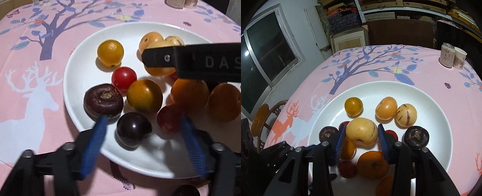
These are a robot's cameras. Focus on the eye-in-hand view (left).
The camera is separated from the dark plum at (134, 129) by 12.7 cm.
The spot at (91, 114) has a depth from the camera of 14.8 cm.
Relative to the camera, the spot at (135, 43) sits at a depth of 24.1 cm.
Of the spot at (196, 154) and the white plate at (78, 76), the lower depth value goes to the spot at (196, 154).
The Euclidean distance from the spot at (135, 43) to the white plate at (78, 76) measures 12.1 cm.
